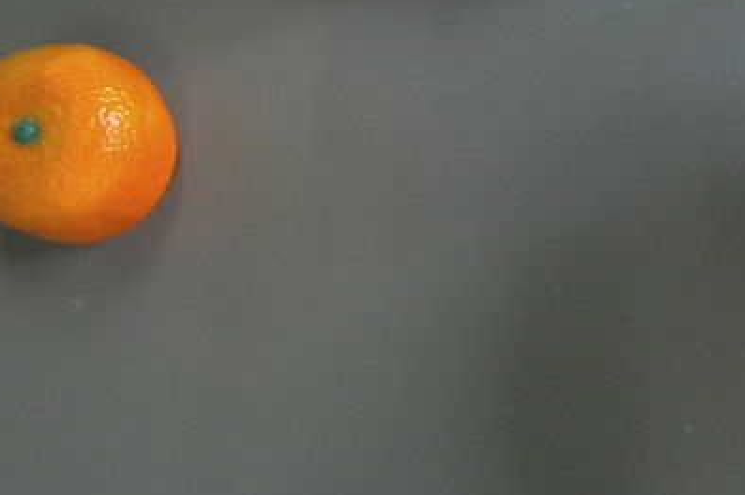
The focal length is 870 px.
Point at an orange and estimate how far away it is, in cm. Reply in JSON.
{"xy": [65, 140], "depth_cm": 29.1}
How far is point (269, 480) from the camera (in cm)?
32.0
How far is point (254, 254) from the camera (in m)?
0.33
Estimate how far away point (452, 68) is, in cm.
33.8
